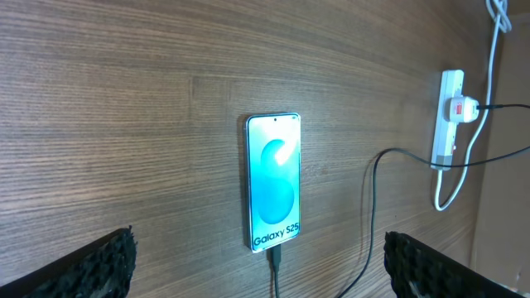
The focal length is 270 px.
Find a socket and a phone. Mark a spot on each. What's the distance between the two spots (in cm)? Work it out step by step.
Socket: pixel (444, 147), depth: about 54.8 cm
Phone: pixel (273, 129), depth: about 27.8 cm
Gap in the image plane: about 36.0 cm
Depth gap = 54.8 - 27.8 = 27.0 cm
Distance = sqrt(gap in the image plane^2 + depth gap^2) = sqrt(36.0^2 + 27.0^2) = 45.0 cm
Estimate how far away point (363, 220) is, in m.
0.42
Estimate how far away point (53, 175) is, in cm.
17.9
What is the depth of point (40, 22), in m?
0.17
